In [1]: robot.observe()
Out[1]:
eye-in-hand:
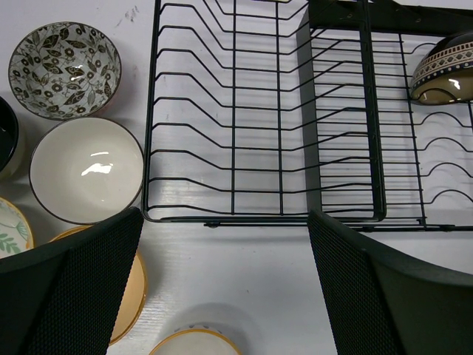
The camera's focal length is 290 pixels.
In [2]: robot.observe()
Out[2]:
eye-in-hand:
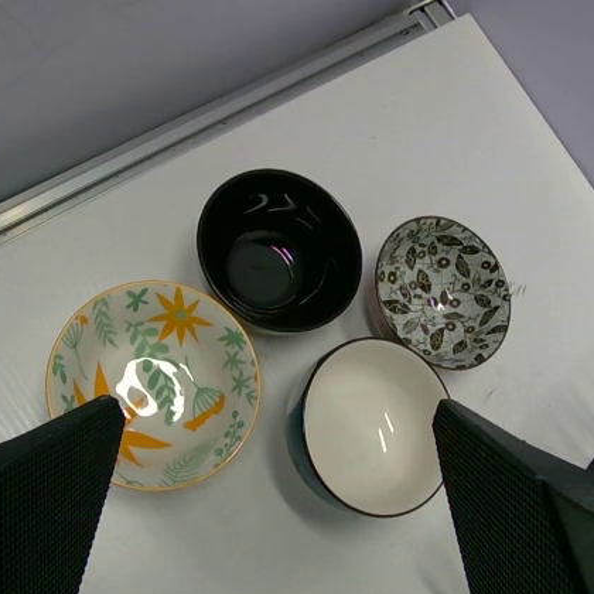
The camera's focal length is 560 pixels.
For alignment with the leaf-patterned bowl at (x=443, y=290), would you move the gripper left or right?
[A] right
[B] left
[A]
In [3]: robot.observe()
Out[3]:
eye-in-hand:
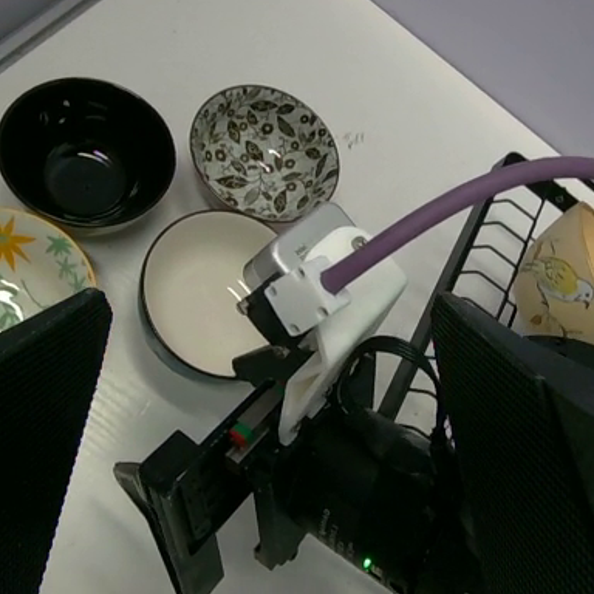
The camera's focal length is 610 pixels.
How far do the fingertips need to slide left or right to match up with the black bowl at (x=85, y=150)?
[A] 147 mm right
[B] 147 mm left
[B]
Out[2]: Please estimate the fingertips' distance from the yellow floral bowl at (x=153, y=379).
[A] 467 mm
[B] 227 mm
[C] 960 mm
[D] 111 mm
[B]
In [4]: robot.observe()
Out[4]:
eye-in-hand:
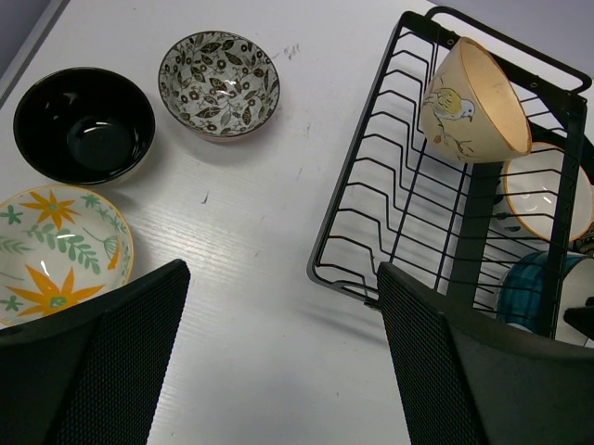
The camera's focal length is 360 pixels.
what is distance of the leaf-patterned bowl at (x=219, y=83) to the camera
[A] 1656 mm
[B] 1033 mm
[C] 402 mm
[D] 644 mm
[C]
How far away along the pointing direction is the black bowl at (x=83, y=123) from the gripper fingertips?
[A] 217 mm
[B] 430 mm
[A]
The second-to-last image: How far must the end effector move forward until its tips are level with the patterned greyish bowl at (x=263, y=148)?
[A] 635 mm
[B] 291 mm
[B]
